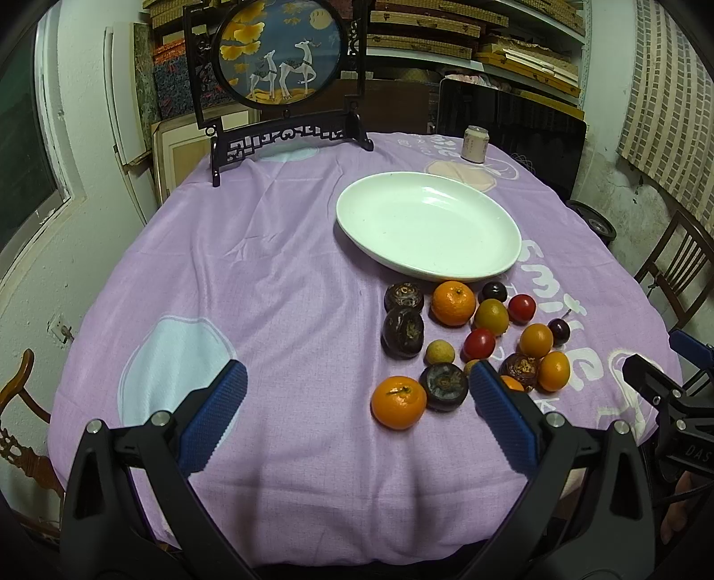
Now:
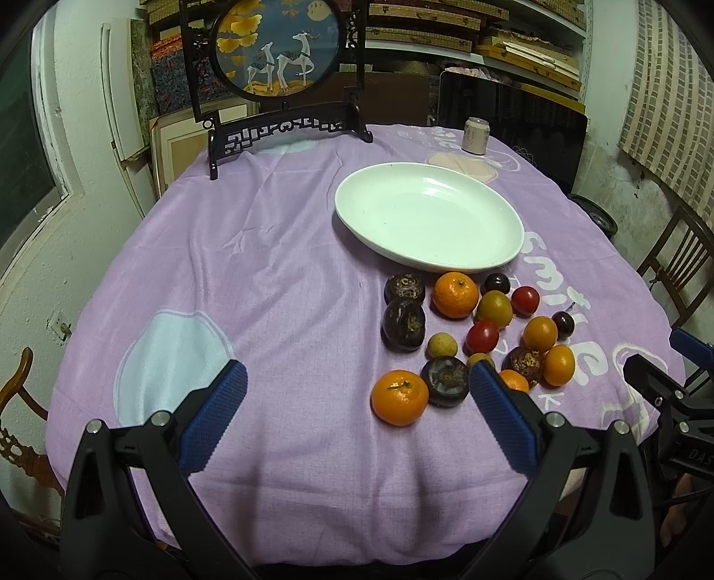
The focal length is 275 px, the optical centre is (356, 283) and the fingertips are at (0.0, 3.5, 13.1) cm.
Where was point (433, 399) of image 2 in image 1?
[431, 404]
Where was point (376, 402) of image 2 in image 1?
[375, 406]
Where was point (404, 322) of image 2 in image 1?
[403, 329]
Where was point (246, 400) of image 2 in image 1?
[248, 404]
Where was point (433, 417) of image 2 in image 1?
[430, 421]
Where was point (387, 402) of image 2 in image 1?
[386, 407]
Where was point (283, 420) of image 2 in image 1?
[284, 424]
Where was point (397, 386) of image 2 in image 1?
[396, 391]
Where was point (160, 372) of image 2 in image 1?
[165, 377]
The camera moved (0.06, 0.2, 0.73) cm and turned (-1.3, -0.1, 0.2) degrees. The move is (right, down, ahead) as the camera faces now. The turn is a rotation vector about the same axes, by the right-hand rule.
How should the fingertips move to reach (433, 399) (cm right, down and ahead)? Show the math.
Match in image 1: (431, 404)
Lens distortion: small
Without the rotation = (431, 404) rotated by (1.3, 0.1, -0.2) degrees = (431, 396)
Shift in y = 396 - 399 = -3 px, too small to triangulate
Depth ≈ 18.6 cm
Right of the camera ≈ 5.8 cm
Down from the camera ≈ 8.7 cm
Offset = (right, down, depth) - fingertips = (5.8, 8.7, 18.6) - (0.0, 3.5, 13.1) = (5.8, 5.2, 5.5) cm
Between the fingers? no
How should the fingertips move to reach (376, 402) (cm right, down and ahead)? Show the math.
Match in image 1: (375, 406)
Lens distortion: small
Without the rotation = (375, 406) rotated by (1.3, 0.1, -0.2) degrees = (376, 399)
Shift in y = 399 - 402 = -3 px, too small to triangulate
Depth ≈ 17.4 cm
Right of the camera ≈ 1.4 cm
Down from the camera ≈ 8.1 cm
Offset = (right, down, depth) - fingertips = (1.4, 8.1, 17.4) - (0.0, 3.5, 13.1) = (1.4, 4.6, 4.3) cm
Between the fingers? no
